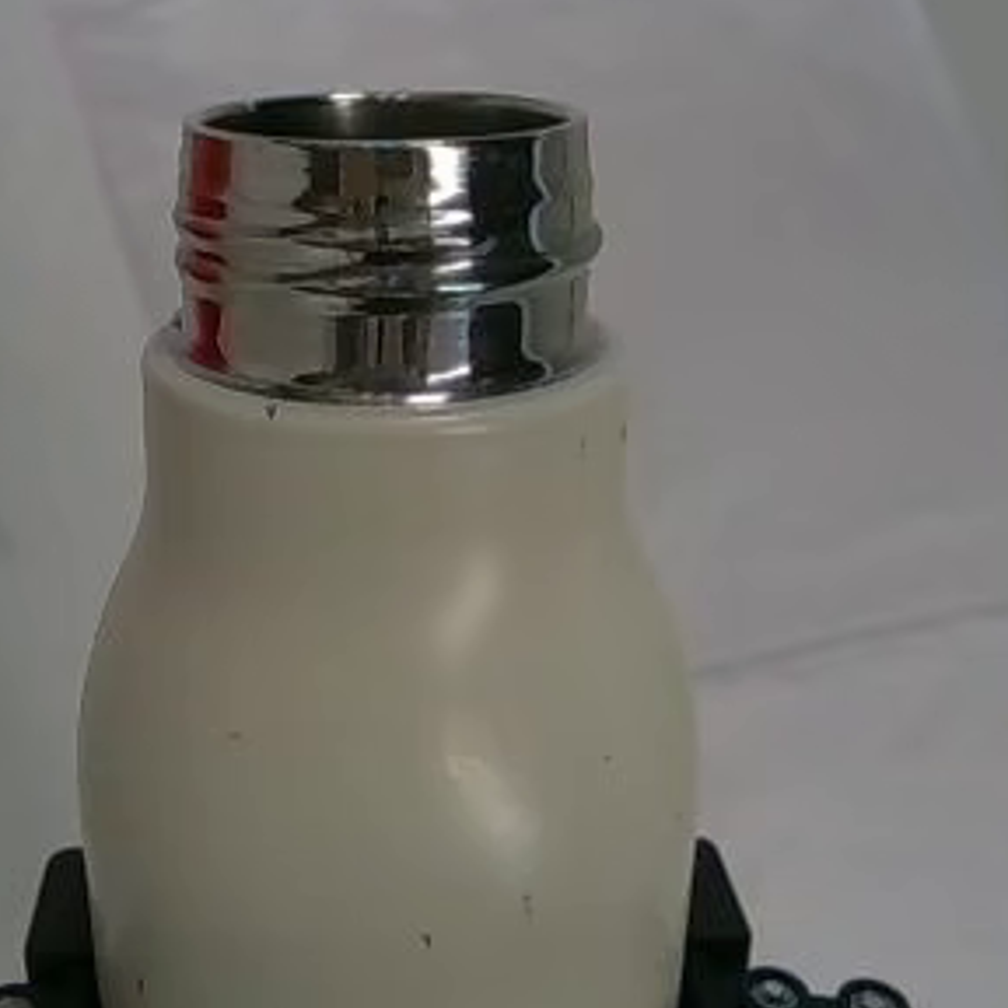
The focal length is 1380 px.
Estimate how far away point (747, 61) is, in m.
0.532
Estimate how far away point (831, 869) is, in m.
0.519
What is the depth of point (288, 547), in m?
0.128
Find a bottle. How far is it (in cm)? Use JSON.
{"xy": [383, 736], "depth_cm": 12.9}
